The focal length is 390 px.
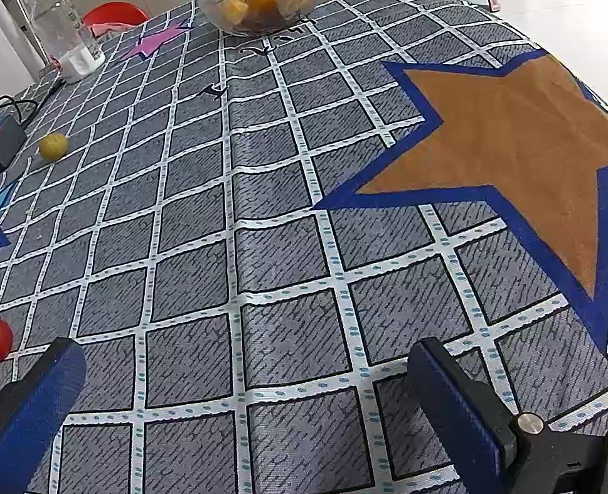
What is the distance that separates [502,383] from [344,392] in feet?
0.170

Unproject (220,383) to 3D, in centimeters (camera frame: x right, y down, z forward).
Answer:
(-2.9, 4.9, 13.0)

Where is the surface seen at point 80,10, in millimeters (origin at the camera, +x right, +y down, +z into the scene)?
(-874, -967, 1168)

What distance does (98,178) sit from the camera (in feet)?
0.793

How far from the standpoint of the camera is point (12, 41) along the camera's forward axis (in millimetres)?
1093

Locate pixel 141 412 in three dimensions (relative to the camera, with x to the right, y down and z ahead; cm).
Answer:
(-6.0, 6.4, 12.9)

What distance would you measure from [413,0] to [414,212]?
0.775 ft

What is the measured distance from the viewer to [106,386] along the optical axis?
0.139m

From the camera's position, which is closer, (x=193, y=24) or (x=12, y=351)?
(x=12, y=351)

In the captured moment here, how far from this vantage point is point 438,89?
19.8 cm

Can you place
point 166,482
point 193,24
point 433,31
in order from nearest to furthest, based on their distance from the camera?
1. point 166,482
2. point 433,31
3. point 193,24

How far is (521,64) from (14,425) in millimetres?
271

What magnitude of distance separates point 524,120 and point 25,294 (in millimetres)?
294

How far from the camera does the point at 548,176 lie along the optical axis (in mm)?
141

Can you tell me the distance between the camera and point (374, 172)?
0.574 feet

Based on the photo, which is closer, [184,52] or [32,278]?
[32,278]

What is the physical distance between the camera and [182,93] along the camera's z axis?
0.284 m

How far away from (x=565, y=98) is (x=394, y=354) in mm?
159

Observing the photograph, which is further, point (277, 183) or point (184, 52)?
point (184, 52)

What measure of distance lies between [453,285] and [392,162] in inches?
2.76

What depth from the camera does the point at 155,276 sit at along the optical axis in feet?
0.559

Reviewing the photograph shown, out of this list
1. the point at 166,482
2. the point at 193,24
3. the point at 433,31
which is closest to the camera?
the point at 166,482

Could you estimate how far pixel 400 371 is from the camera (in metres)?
0.119
